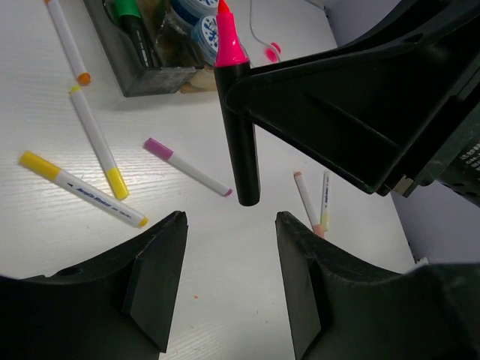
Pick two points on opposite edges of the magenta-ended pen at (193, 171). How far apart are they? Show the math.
Real size ≈ 12.2 cm
Opposite edges: (146, 142), (230, 194)
Apparent size = √((230 − 146)² + (194 − 142)²) = 99 px
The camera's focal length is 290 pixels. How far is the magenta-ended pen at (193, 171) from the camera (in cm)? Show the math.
Depth = focal length × real size / apparent size = 290 × 12.2 / 99 = 35.7 cm
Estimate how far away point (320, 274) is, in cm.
7.0
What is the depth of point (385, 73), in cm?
12.2
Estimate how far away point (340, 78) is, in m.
0.125
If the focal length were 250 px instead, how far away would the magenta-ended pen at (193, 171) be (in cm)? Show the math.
Depth = focal length × real size / apparent size = 250 × 12.2 / 99 = 30.8 cm
